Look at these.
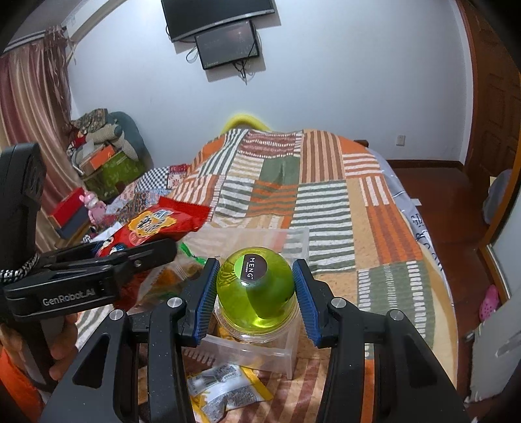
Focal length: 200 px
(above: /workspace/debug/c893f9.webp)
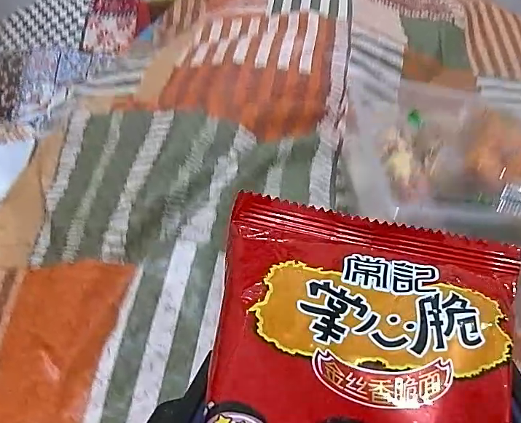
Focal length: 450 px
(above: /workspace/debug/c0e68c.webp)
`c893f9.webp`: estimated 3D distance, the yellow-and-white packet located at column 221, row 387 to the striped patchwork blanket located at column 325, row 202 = 39.2 cm
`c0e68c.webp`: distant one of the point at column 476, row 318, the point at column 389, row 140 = the point at column 389, row 140
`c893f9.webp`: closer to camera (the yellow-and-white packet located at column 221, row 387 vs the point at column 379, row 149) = the yellow-and-white packet located at column 221, row 387
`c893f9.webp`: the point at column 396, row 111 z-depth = 109.1 cm
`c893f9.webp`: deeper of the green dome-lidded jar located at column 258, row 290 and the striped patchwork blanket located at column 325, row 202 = the striped patchwork blanket
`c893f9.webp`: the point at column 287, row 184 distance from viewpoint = 51.7 cm
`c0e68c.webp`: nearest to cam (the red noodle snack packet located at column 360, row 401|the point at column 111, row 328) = the red noodle snack packet located at column 360, row 401
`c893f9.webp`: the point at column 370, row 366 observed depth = 13.1 cm
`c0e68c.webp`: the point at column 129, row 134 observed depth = 31.3 cm
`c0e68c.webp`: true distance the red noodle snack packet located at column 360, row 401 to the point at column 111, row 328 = 15.6 cm
